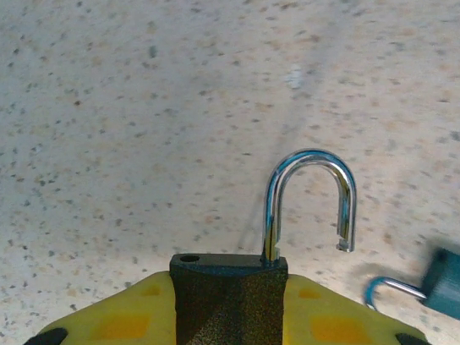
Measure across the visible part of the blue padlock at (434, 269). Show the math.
Real size ≈ 2.4 cm
Edges: (428, 307), (439, 248)
Size in pixels = √((439 - 428)² + (307 - 248)²) = 60 px
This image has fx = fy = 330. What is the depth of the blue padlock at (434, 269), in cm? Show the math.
Distance = focal length × real size / size in pixels = 330 × 2.4 / 60 = 13.2 cm
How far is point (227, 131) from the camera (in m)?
0.14
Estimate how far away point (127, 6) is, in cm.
14.8
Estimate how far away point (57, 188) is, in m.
0.15
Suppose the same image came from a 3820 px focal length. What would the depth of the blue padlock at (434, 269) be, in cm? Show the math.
Distance = focal length × real size / size in pixels = 3820 × 2.4 / 60 = 152.8 cm
